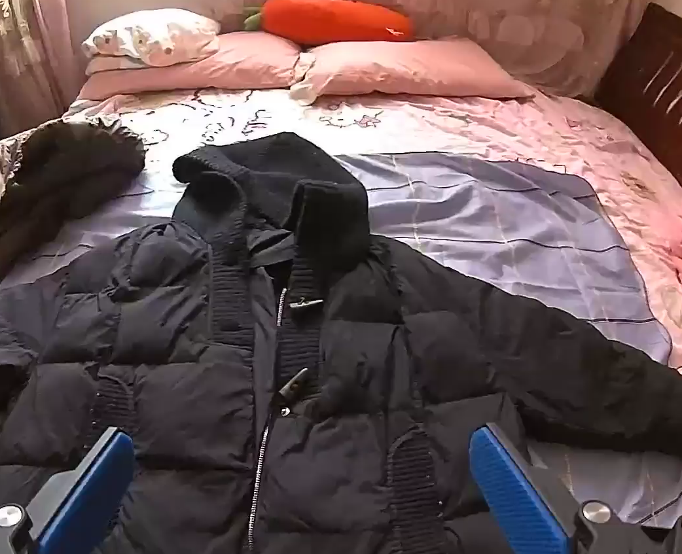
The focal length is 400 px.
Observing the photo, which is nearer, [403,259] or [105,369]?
[105,369]

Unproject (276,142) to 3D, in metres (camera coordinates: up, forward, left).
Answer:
(0.263, 0.745, 0.121)

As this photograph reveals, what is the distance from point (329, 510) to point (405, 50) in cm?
121.8

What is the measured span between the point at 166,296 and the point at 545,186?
2.500 feet

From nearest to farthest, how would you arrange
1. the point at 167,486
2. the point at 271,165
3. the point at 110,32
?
the point at 167,486, the point at 271,165, the point at 110,32

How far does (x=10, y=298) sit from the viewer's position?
1.389ft

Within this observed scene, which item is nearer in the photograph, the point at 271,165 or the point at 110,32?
the point at 271,165

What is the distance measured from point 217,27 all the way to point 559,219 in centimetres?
115.3

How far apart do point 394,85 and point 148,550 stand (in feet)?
3.714

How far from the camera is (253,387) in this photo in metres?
0.424

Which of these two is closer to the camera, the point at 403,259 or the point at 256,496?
the point at 256,496

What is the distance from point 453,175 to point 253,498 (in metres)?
0.675

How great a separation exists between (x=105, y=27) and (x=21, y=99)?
585 millimetres

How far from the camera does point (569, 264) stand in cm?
63.2

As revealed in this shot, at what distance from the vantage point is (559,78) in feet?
4.301

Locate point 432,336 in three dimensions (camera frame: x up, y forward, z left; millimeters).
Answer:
(-68, 456, -108)

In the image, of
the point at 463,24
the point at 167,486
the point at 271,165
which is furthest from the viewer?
the point at 463,24

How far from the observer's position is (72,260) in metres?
0.543

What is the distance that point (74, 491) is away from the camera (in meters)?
0.072

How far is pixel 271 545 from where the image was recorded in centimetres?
30.7

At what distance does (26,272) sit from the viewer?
0.524 meters

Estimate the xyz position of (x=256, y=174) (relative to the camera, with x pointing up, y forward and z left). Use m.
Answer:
(0.181, 0.674, 0.143)

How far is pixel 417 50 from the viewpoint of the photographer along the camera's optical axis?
3.624ft
